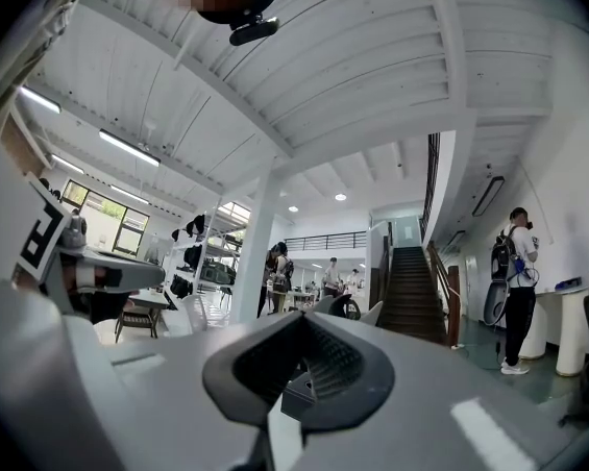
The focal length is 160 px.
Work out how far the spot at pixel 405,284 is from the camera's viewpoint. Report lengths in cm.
343.3 centimetres
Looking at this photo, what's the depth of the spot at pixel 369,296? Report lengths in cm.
250.8 centimetres
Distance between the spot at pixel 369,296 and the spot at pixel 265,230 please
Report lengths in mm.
2111 millimetres
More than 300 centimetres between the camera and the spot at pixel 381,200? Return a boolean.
True
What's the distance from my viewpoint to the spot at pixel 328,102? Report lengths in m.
1.305 metres
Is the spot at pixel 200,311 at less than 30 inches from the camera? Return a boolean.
False
